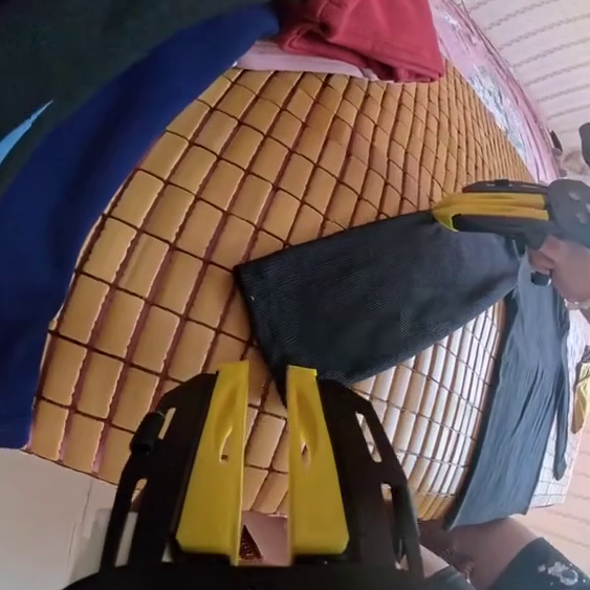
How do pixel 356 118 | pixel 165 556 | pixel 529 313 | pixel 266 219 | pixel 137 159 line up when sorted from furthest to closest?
1. pixel 529 313
2. pixel 356 118
3. pixel 266 219
4. pixel 137 159
5. pixel 165 556

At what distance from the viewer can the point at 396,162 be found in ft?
1.038

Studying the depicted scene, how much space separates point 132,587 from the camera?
0.102 feet

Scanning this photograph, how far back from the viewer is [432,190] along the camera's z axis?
13.53 inches

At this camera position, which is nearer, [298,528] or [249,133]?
[298,528]

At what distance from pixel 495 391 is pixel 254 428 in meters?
0.376

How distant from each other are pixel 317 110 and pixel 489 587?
843mm

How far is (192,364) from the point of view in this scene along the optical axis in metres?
0.184

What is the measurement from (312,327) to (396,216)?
15.3 centimetres

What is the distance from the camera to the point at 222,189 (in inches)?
8.34

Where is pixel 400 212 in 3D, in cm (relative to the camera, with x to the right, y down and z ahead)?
(11.0, -9.0, 30.2)

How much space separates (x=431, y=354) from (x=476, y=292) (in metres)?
0.108

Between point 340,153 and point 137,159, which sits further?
point 340,153

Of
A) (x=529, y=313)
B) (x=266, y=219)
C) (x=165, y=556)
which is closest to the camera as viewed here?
(x=165, y=556)

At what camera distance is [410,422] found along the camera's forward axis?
0.276 m

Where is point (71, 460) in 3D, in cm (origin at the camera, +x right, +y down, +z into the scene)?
(-14.4, 9.9, 13.4)

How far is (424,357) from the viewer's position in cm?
29.5

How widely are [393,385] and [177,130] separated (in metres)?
0.287

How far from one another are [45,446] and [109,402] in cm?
5.5

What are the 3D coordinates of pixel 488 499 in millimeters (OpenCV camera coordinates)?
(346, 323, 362)

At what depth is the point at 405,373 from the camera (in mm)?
278

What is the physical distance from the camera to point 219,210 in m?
0.209

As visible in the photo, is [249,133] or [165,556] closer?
[165,556]
